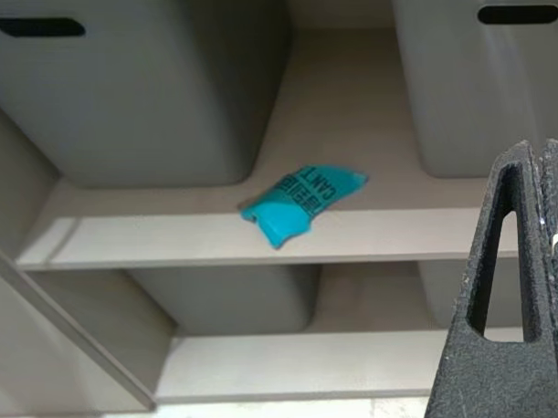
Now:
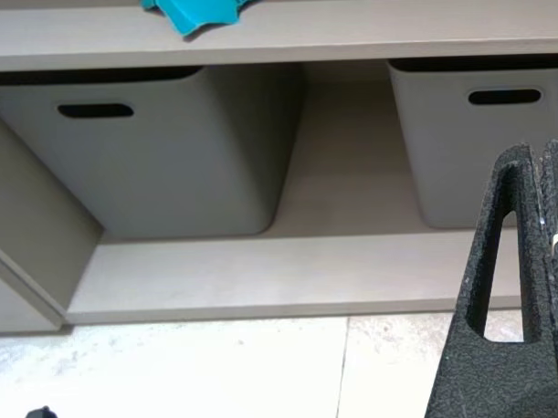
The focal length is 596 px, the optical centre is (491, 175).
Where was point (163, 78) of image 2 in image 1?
hidden
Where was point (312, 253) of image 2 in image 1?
[343, 346]
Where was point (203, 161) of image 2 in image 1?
[264, 288]
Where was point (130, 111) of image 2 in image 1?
hidden
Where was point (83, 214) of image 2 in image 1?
[164, 317]
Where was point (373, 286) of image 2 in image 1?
[392, 374]
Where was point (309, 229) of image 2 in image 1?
[339, 325]
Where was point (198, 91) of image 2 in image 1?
hidden
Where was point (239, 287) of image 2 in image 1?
[287, 375]
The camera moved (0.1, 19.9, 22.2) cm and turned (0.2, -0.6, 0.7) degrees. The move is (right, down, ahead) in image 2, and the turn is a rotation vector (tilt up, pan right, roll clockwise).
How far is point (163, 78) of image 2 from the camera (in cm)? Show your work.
Same point in image 1: hidden, so can't triangulate
Depth by eye ≈ 61.3 cm
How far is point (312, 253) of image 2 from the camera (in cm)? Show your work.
Same point in image 1: (343, 346)
Lens distortion: small
With the camera's turn undone = (343, 346) rotated by (-0.2, 0.6, -0.7) degrees = (352, 350)
Shift in y = 350 − 253 = 97 px
Pixels from centre = 350 − 175 = 175 px
Depth = (focal length × move down − pixels from centre × move ahead) / shift = (596 × 19.9 − 175 × 22.2) / 97 = (11860.4 − 3885) / 97 = 7975.4 / 97 = 82.2 cm
